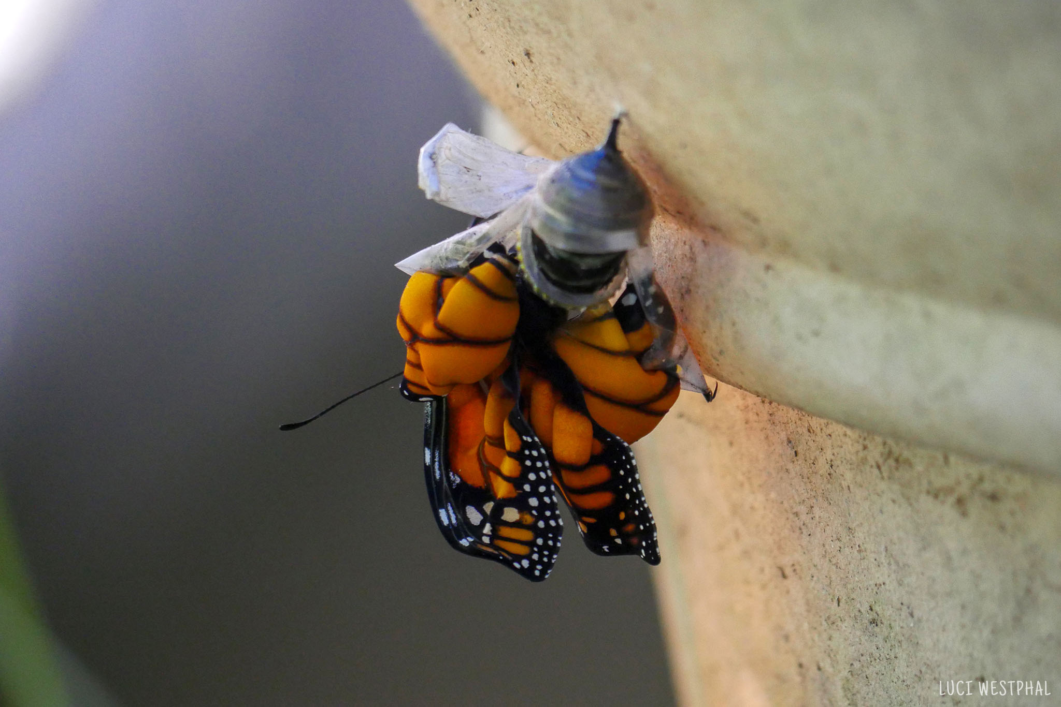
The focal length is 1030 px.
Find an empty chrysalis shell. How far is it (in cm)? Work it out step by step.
Pixel: (584, 226)
Endpoints: (551, 302), (617, 118)
Span in pixels = √((617 − 551)² + (302 − 118)²) = 195 px
Real span ≈ 1.8 cm
Depth = focal length × real span / span in pixels = 1030 × 1.8 / 195 = 9.5 cm
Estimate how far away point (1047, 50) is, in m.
0.070
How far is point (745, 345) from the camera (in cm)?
10.1
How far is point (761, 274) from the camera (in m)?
0.097
